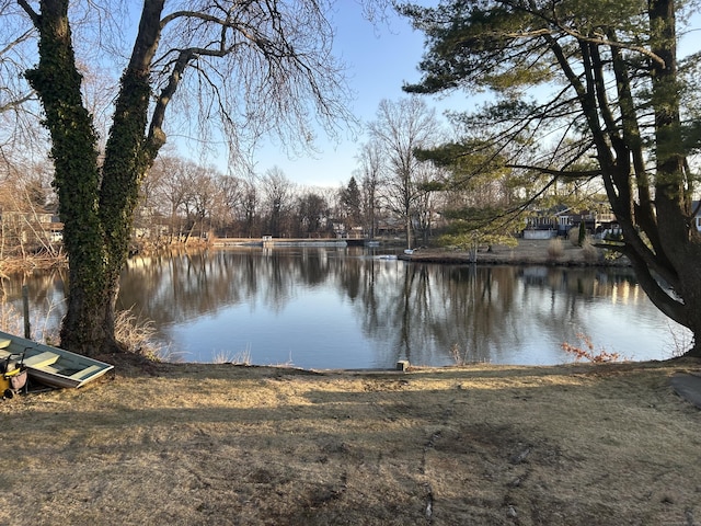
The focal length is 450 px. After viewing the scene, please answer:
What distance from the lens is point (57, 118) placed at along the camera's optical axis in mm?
5117

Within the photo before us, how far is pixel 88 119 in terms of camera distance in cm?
539

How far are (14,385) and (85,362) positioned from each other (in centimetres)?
74

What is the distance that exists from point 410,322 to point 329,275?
14402 mm

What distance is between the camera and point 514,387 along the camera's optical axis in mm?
5195

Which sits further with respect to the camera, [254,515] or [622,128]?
[622,128]

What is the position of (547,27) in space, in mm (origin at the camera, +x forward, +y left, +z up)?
(6062, -2644, 3160)

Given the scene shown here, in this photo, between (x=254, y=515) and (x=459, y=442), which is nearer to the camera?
(x=254, y=515)

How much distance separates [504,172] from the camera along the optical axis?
26.0 ft

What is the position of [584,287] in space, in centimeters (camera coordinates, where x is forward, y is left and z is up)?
(2242, -1163, -123)

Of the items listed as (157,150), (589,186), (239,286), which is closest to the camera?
(157,150)

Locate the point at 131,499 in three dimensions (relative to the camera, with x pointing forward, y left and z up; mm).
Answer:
(2619, 1270, -1372)

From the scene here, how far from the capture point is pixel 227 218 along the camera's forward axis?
65.2 m

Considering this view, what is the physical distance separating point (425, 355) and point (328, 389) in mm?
6367

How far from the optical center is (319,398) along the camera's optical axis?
4676 mm

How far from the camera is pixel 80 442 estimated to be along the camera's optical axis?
341 centimetres

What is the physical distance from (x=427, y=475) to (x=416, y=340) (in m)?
9.74

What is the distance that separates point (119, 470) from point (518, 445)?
289cm

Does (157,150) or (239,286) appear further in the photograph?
(239,286)

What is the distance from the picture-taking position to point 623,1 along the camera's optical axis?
5012 mm

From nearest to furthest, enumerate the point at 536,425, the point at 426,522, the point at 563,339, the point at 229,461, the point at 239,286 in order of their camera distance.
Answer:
1. the point at 426,522
2. the point at 229,461
3. the point at 536,425
4. the point at 563,339
5. the point at 239,286

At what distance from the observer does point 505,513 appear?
8.39ft

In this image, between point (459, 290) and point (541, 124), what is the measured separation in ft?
48.6
